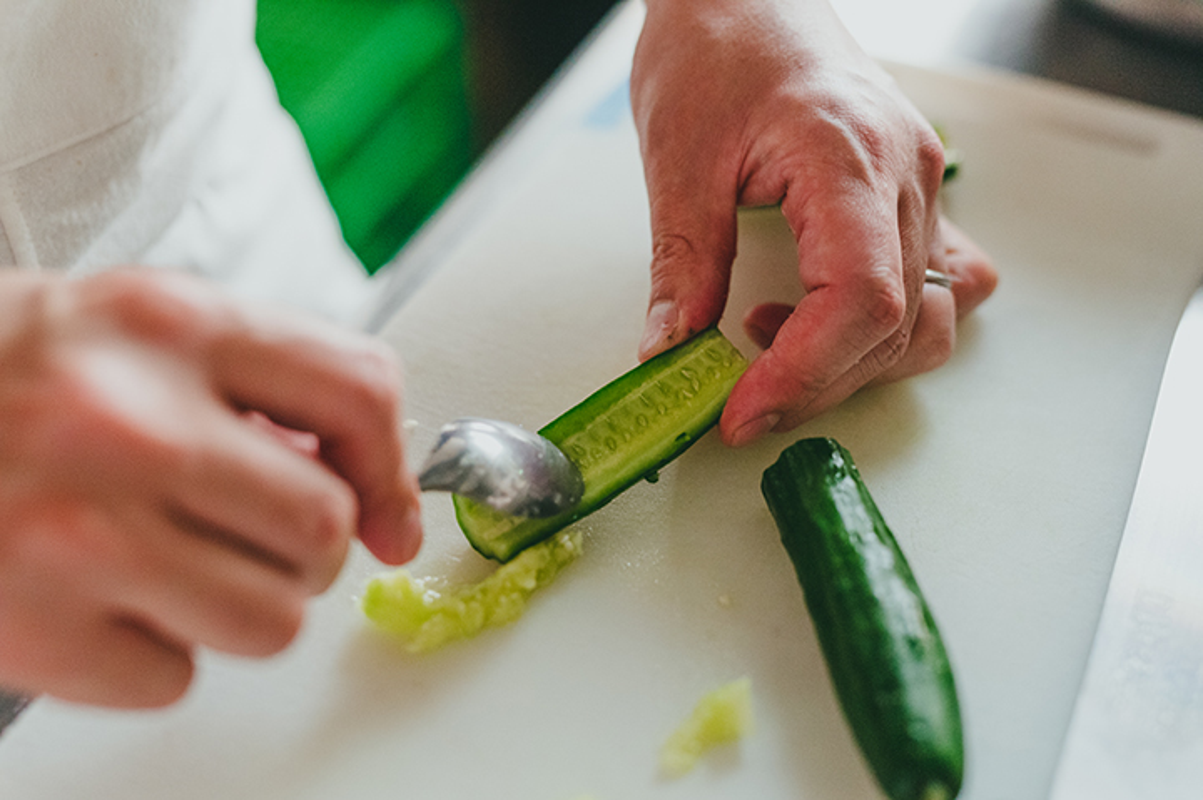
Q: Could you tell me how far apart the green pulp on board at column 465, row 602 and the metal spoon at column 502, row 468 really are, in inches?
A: 2.1
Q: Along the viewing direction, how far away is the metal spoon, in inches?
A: 15.2
